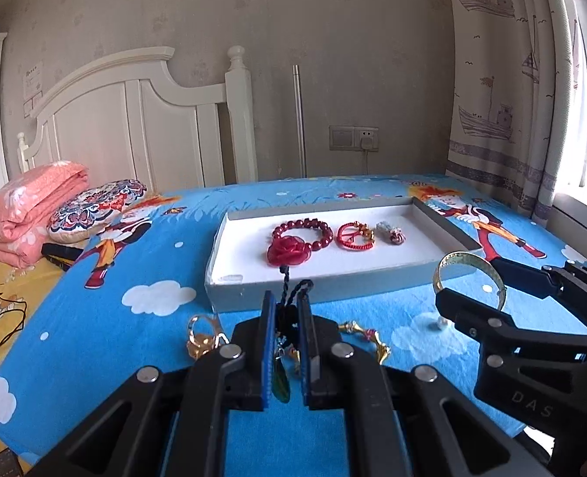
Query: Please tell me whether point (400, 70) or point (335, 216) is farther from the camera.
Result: point (400, 70)
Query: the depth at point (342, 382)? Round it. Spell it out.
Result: seven centimetres
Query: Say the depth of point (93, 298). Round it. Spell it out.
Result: twenty-five centimetres
